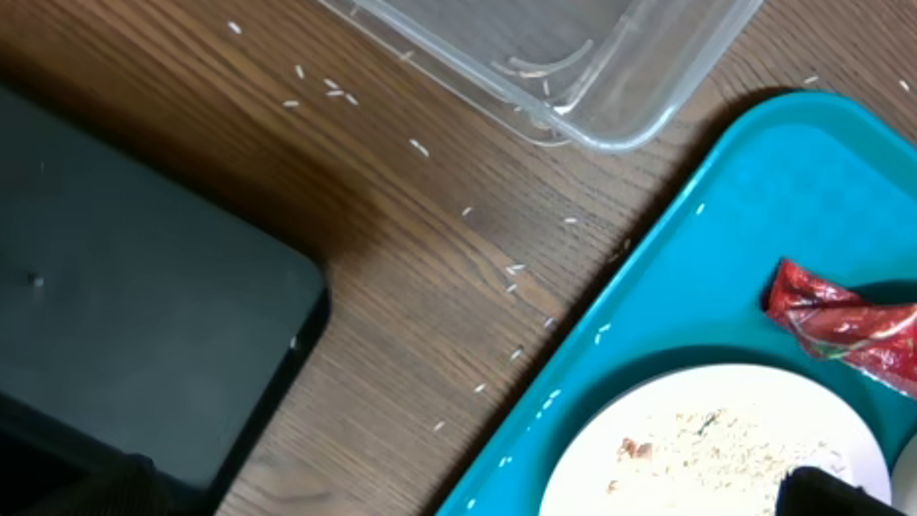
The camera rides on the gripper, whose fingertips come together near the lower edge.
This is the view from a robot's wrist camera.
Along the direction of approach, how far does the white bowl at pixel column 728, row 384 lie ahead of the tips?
Around 19.3 centimeters to go.
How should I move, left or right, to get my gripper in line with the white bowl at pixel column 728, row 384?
I'd say right.
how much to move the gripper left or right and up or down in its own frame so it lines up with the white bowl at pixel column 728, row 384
Shift 12.9 centimeters right and 12.5 centimeters down.
